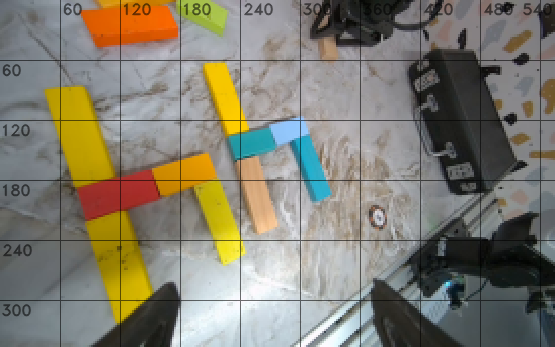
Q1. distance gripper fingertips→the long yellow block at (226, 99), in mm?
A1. 221

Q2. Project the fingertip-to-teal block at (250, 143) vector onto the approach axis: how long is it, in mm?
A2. 181

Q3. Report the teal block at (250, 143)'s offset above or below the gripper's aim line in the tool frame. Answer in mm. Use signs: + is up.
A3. 15

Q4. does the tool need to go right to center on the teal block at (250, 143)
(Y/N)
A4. N.

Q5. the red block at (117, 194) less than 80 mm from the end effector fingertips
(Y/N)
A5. N.

